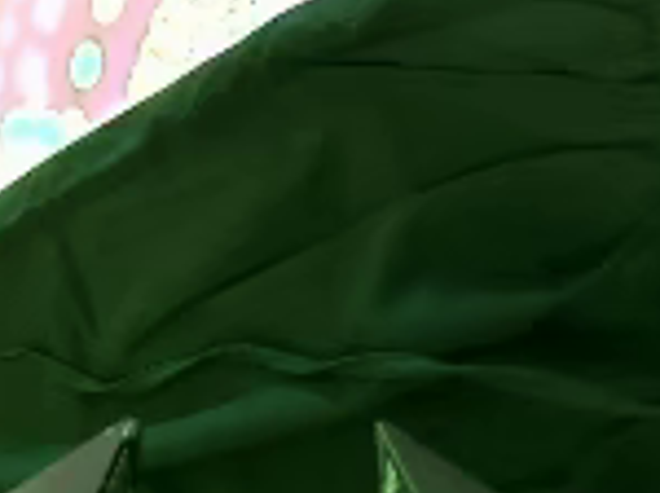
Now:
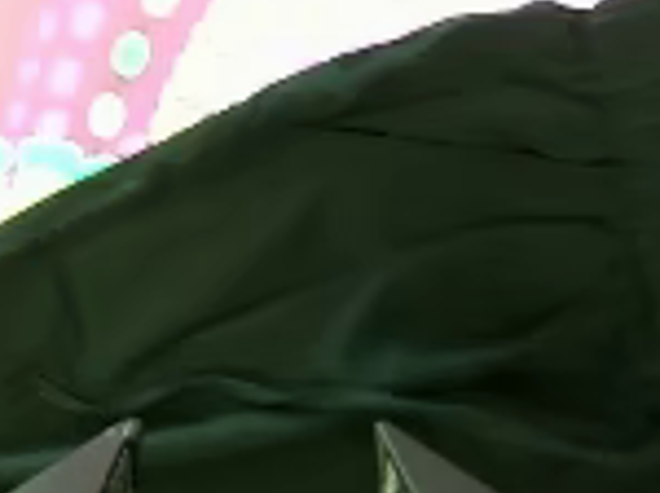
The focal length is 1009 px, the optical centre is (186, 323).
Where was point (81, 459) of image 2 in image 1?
on the gripper
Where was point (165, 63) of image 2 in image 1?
[139, 16]
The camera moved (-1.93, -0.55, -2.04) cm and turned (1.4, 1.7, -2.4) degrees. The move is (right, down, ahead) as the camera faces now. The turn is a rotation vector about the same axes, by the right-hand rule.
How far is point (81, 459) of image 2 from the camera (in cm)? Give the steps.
Same point in image 1: it moves with the camera, so can't triangulate
Estimated depth ≈ 15.3 cm
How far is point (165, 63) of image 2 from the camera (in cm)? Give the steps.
Same point in image 1: (139, 16)
Lens distortion: small
With the camera's turn undone = (139, 16) rotated by (-1.4, -1.7, 2.4) degrees = (122, 40)
Parallax in x = 122 − 165 = -43 px
Pixels from centre = 122 − 186 = -64 px
Depth = (focal length × move right − pixels from centre × move ahead) / parallax = (1009 × (-1.93) − (-64) × (-2.04)) / (-43) = (-1947.37 − 130.56) / (-43) = -2077.93 / (-43) = 48.3 cm
